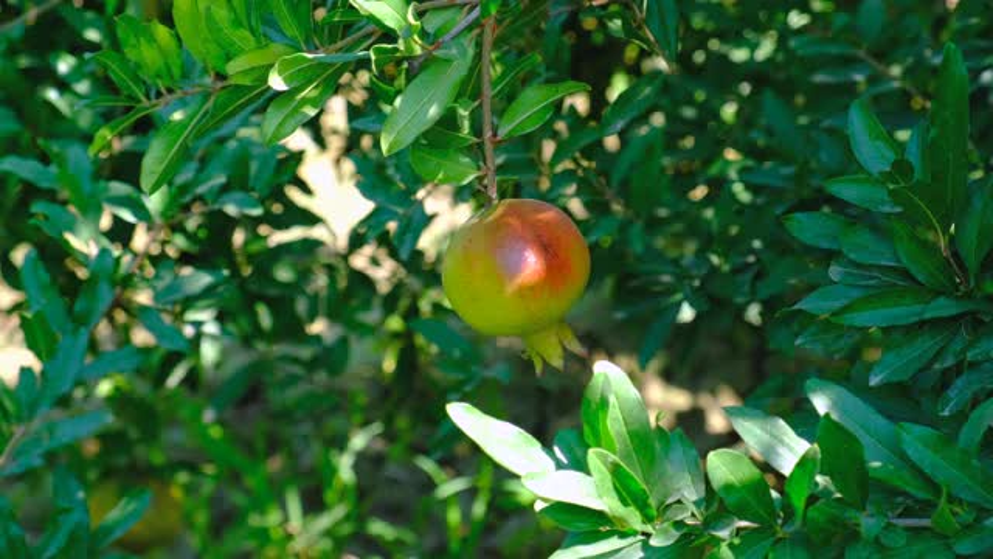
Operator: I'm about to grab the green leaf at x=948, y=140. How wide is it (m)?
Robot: 0.017 meters.
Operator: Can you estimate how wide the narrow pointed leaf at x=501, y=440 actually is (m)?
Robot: 0.018 meters.
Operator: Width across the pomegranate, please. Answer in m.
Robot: 0.066 meters.
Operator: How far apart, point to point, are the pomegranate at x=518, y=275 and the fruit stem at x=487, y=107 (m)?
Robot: 0.077 meters.
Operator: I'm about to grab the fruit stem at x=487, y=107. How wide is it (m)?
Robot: 0.004 meters.
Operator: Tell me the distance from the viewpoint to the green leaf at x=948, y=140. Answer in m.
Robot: 0.855 meters.
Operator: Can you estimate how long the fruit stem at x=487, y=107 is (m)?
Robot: 0.083 meters.
